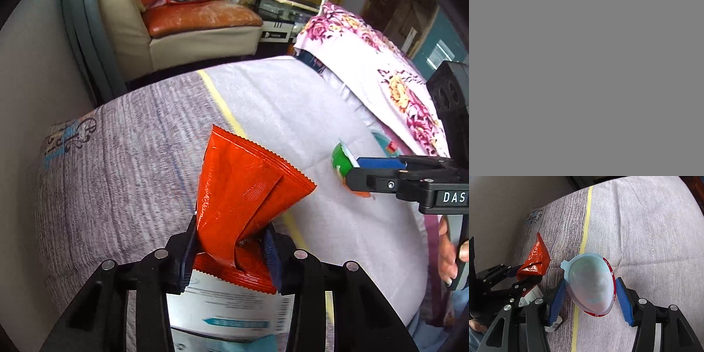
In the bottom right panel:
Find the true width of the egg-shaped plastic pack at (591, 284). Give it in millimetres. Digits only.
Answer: 53
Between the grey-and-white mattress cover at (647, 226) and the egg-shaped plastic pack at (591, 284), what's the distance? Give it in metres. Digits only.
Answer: 0.138
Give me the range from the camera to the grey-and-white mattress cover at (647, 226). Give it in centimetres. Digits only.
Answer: 17.3
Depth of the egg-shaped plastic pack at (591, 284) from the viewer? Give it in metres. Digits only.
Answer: 0.119
